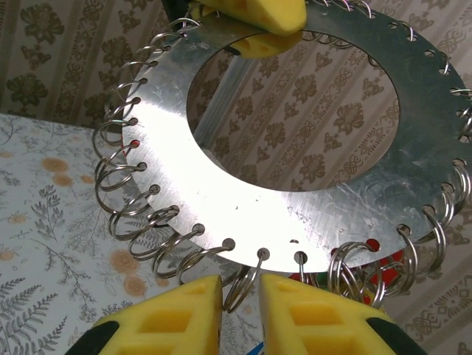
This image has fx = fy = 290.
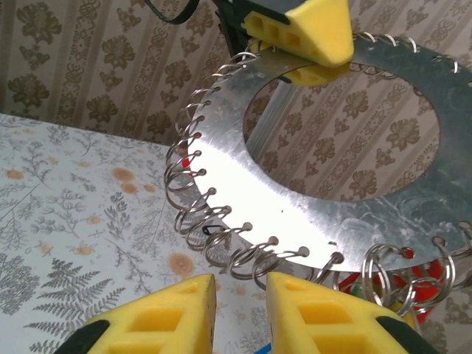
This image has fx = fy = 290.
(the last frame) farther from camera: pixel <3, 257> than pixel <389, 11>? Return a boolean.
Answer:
false
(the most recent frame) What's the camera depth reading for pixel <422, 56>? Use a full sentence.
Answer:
Relative to the camera, pixel <422, 56> sits at a depth of 145 mm.
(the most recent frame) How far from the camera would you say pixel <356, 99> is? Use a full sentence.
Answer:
Along the camera's viewing axis, pixel <356, 99> is 700 mm out.
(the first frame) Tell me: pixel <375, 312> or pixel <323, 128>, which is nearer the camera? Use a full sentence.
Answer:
Between pixel <375, 312> and pixel <323, 128>, the lens is nearest to pixel <375, 312>.
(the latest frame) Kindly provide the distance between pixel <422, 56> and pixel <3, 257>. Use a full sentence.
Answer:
The Euclidean distance from pixel <422, 56> to pixel <3, 257> measures 418 mm.
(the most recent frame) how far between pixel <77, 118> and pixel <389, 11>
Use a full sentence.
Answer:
Measured point to point, pixel <77, 118> and pixel <389, 11> are 763 mm apart.
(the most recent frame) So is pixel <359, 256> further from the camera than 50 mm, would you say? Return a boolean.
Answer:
true
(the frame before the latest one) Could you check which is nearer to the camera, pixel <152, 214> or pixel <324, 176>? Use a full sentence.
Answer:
Between pixel <152, 214> and pixel <324, 176>, the one closer to the camera is pixel <152, 214>.
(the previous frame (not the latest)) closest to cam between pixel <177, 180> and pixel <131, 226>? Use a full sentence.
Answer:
Checking pixel <177, 180> against pixel <131, 226>, the one with less depth is pixel <177, 180>.
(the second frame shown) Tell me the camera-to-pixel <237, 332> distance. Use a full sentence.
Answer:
Pixel <237, 332> appears at a camera distance of 374 mm.
